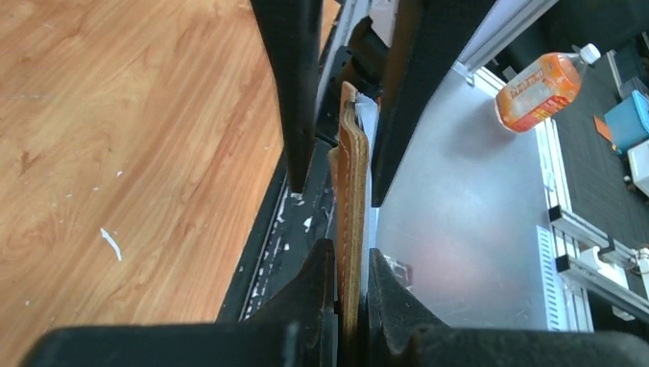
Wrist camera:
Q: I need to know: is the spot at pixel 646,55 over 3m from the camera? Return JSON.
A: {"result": true}
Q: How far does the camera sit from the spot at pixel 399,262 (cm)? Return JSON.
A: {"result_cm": 52.6}
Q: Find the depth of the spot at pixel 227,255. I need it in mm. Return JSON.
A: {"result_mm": 423}
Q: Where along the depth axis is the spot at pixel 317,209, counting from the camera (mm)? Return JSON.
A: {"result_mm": 504}
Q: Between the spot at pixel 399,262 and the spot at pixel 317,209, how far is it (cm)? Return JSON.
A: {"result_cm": 12.8}
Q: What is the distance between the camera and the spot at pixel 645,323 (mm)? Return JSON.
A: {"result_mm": 791}
